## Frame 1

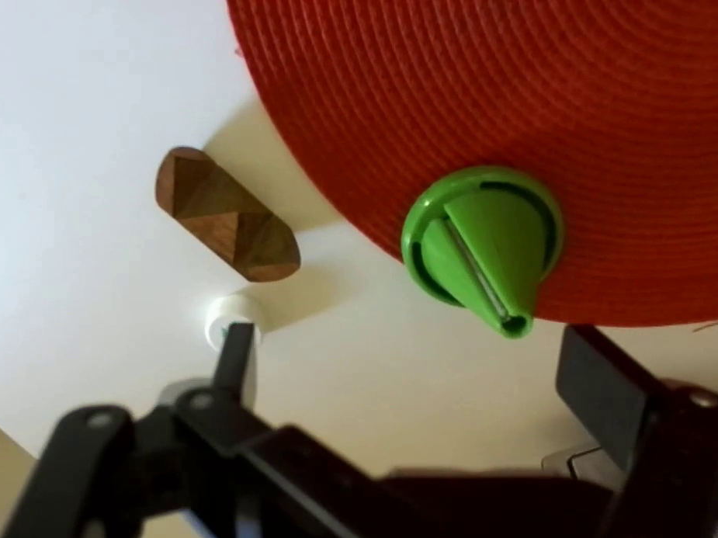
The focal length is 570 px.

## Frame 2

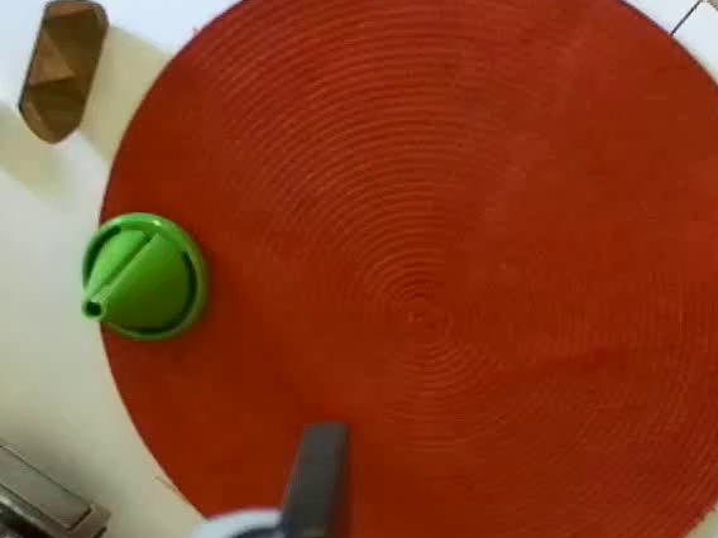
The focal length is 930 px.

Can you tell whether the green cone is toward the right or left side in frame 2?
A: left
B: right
A

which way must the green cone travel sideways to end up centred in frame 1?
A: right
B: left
B

